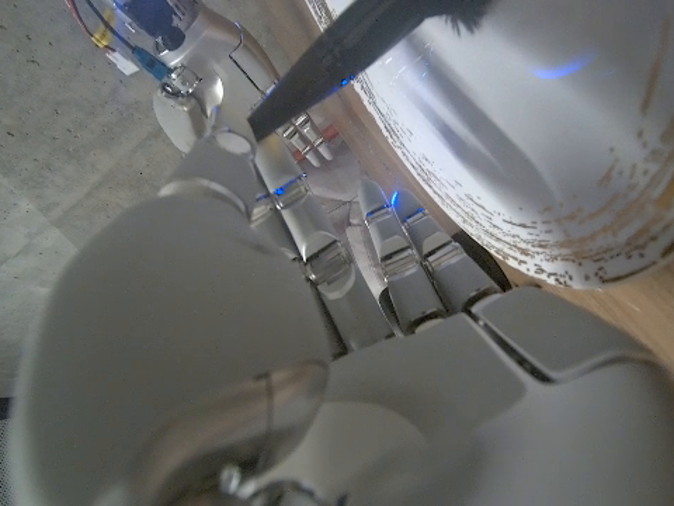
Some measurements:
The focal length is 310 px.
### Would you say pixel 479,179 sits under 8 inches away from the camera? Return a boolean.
True

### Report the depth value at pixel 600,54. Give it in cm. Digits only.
6.3

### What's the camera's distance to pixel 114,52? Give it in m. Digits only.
0.291

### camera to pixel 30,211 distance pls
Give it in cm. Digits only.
86.6

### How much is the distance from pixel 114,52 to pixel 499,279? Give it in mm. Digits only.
366

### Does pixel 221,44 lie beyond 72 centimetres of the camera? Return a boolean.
False

